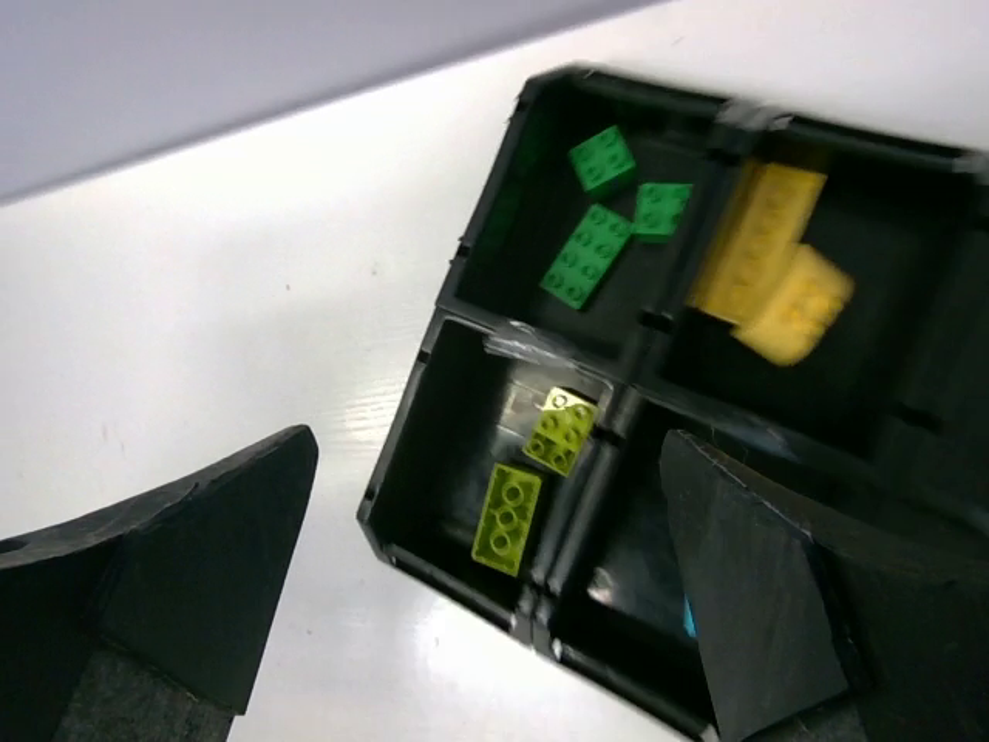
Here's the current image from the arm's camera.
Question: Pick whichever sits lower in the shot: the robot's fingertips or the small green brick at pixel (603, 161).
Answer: the robot's fingertips

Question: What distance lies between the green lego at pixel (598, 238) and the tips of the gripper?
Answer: 26.1 centimeters

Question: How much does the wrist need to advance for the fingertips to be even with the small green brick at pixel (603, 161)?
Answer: 26.4 centimeters

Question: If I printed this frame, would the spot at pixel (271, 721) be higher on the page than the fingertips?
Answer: no

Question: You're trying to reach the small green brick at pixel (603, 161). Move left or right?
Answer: right

